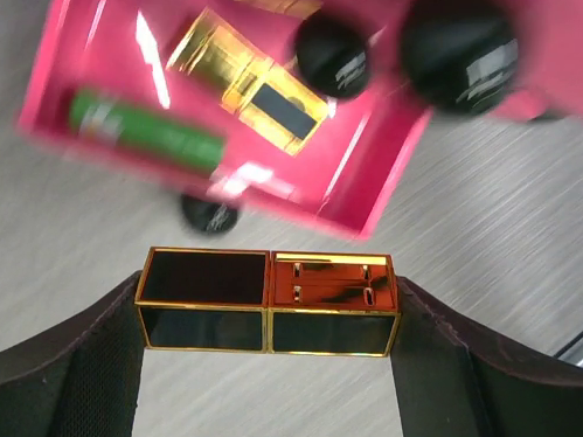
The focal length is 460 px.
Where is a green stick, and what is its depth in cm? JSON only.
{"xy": [147, 136], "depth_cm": 20.0}
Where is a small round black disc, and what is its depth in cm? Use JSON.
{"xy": [209, 213], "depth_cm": 20.7}
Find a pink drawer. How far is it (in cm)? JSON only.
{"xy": [120, 11], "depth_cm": 19.8}
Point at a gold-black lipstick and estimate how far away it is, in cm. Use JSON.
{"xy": [266, 303], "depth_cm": 12.4}
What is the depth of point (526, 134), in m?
0.325
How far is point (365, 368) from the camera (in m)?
0.330
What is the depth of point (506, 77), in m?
0.093
